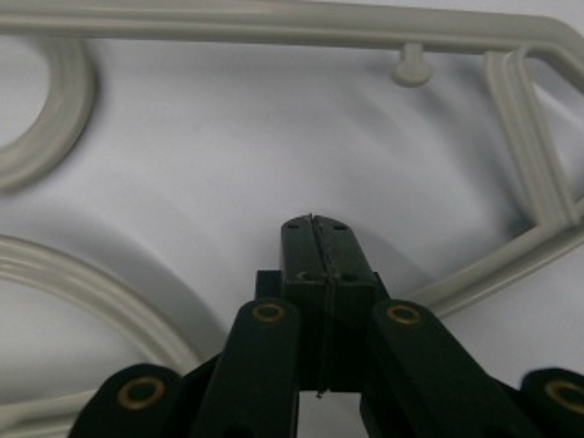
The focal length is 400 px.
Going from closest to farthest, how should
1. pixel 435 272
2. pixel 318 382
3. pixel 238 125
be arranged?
pixel 318 382 → pixel 435 272 → pixel 238 125

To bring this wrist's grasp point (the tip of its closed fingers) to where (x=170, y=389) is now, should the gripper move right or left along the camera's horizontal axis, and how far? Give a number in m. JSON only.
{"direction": "left", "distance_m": 0.022}

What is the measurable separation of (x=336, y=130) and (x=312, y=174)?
0.025 m

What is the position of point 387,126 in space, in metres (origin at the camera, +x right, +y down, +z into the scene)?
(0.029, -0.028, 0.121)

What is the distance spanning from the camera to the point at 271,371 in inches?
2.35

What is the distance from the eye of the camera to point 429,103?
12.5 centimetres

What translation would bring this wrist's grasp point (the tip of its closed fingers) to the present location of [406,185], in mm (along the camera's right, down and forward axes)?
(30, -16, 5)

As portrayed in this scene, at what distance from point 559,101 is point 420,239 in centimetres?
6.0

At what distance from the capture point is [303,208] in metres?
0.099

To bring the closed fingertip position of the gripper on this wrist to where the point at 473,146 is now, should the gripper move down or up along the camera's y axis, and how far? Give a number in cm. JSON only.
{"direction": "up", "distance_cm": 2.6}

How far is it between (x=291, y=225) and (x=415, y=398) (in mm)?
50

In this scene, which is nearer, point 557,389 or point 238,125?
point 557,389

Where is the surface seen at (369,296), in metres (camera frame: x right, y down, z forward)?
(0.015, 0.015, 0.079)

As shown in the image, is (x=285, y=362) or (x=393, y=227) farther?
(x=393, y=227)

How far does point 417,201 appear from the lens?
0.115 m

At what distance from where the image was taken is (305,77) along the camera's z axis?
111mm

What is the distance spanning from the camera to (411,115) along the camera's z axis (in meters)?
0.127

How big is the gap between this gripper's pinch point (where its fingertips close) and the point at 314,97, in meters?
0.042

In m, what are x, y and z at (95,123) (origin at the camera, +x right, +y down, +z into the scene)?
(-0.050, -0.025, 0.099)

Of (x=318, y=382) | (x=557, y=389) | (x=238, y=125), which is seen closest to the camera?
(x=557, y=389)

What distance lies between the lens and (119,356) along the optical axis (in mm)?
110

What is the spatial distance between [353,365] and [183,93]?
9.3cm

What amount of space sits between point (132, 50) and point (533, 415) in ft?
0.389

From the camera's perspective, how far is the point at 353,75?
111 mm

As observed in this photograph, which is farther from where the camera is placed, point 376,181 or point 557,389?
point 376,181

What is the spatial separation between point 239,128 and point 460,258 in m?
0.073

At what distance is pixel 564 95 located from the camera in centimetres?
11.6
